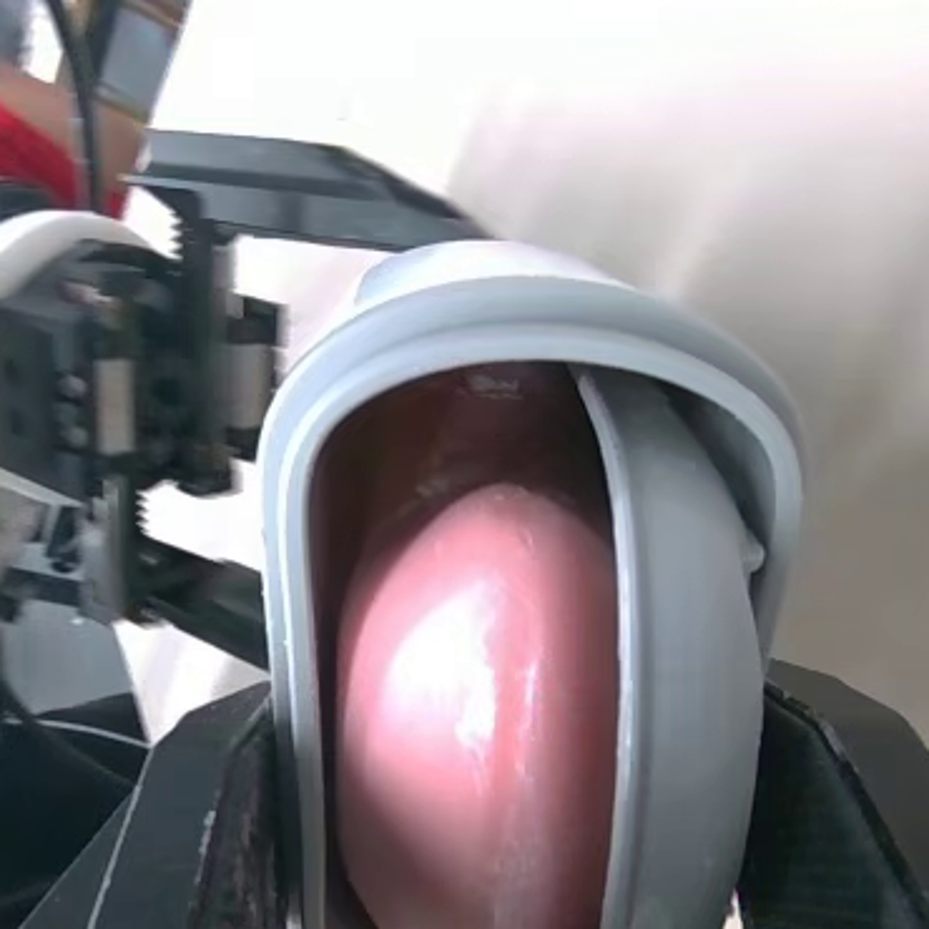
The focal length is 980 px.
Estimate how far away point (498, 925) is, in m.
0.07
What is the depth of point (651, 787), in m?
0.06
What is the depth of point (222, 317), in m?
0.20
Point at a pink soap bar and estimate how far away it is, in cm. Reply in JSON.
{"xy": [478, 674], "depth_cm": 6.4}
